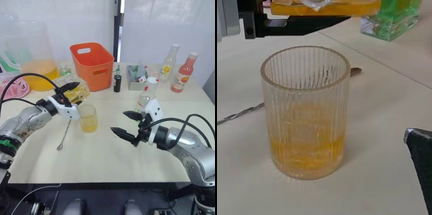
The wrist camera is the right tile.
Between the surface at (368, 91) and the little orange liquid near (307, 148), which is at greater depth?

the surface at (368, 91)

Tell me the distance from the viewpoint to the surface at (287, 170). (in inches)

10.4 inches

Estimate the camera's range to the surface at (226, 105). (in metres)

0.341 metres

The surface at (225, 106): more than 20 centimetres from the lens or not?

yes

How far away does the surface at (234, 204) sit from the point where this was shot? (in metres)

0.239 metres

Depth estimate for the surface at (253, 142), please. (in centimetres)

29.7 centimetres

